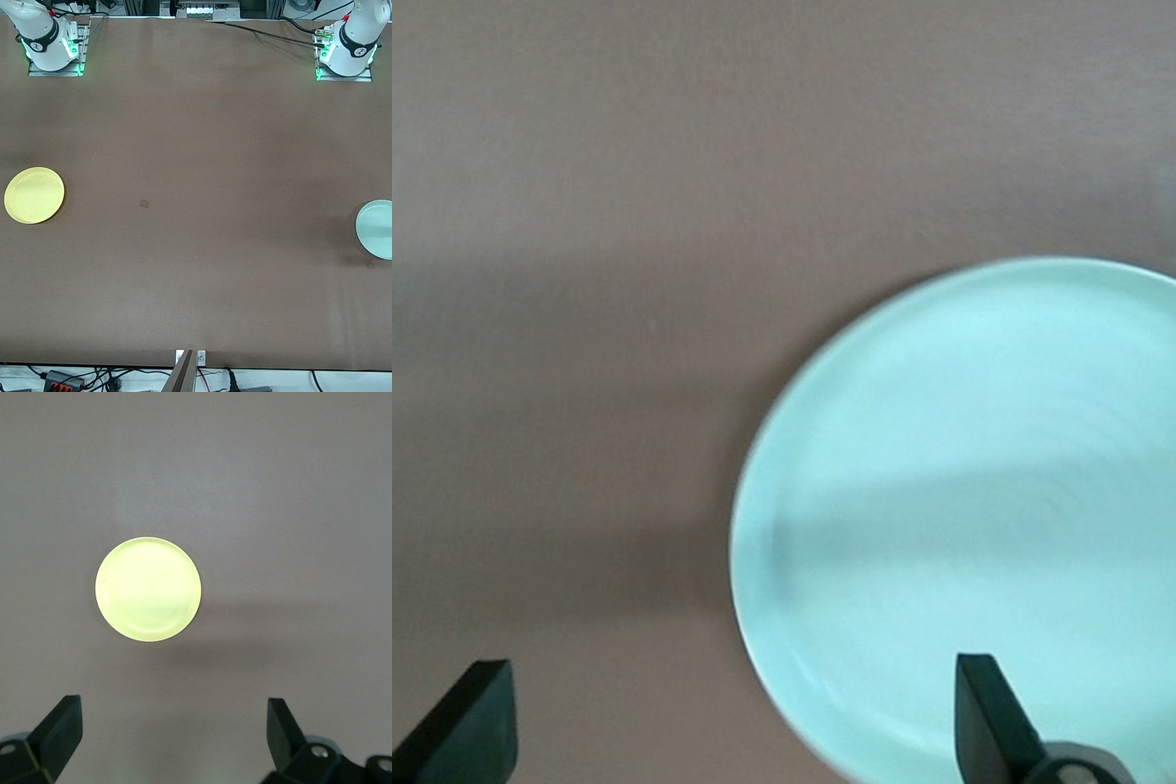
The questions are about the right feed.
Query: From the fingertips, how far forward (along the gripper axis) is the green plate at [1041, 537] (centimetres)?
Result: Approx. 8.5cm.
Query: What would it take, sideways and vertically, for the arm to point at the green plate at [1041, 537] (centimetres)?
Result: Approximately 9.4cm to the right and 0.5cm up.
